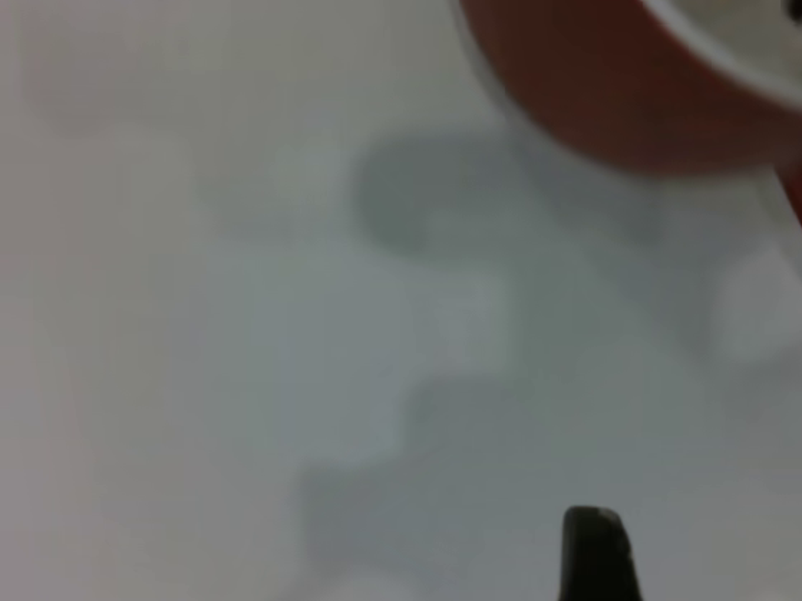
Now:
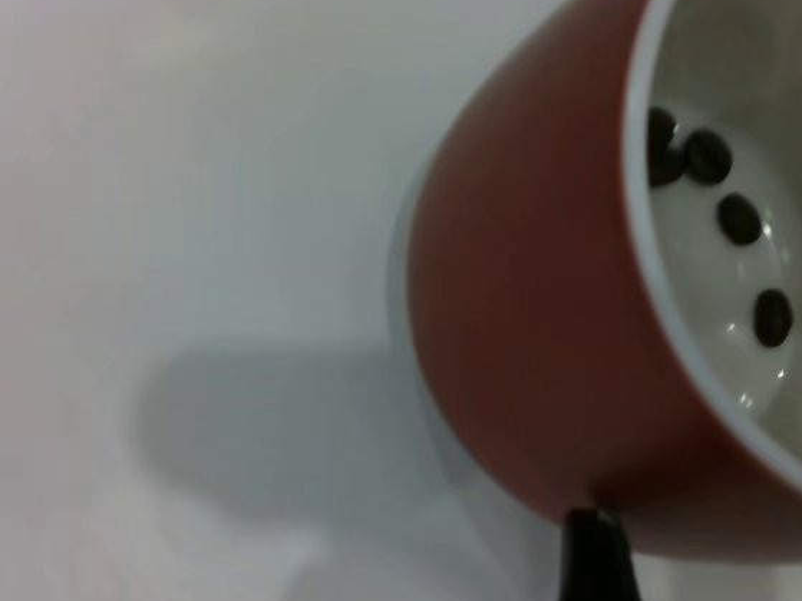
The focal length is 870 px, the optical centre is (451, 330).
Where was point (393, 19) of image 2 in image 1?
out of view
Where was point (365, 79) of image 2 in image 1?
out of view
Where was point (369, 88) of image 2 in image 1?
out of view
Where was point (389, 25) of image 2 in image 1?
out of view
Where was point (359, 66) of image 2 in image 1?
out of view
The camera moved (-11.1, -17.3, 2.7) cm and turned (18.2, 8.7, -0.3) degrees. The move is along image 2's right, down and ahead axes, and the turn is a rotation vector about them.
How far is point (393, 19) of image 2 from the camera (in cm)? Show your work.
Same point in image 1: out of view, so can't triangulate
Depth ~ 19.7 cm
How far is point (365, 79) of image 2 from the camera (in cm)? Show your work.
Same point in image 1: out of view, so can't triangulate
Depth ~ 19.2 cm
